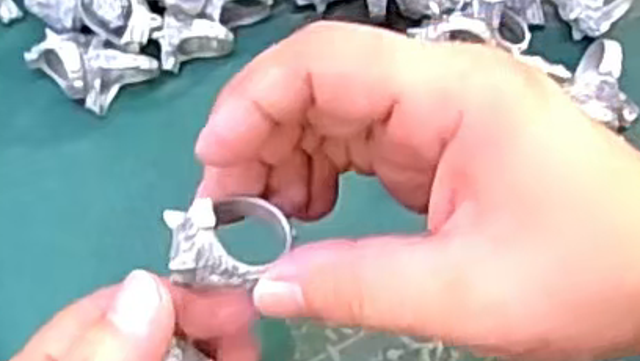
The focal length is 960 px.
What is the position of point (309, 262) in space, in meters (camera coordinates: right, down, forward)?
(-0.003, 0.019, 0.229)

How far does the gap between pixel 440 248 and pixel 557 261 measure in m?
0.03

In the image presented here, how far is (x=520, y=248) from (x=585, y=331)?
23 millimetres

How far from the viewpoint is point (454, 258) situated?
0.708ft

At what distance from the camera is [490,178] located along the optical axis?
0.21 metres

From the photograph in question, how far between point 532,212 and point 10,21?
0.27 m

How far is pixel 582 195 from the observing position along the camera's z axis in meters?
0.21

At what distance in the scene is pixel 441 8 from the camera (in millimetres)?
373

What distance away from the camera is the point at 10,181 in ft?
1.23

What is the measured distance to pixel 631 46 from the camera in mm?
383

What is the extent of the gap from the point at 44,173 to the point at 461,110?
219mm

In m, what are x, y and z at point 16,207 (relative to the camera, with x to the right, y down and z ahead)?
(-0.118, 0.010, 0.371)

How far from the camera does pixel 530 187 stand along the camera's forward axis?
20.9 cm

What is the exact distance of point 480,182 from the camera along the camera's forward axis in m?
0.21

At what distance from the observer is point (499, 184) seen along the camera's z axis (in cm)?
21.1

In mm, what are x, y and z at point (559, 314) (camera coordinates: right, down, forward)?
(51, 29, 212)
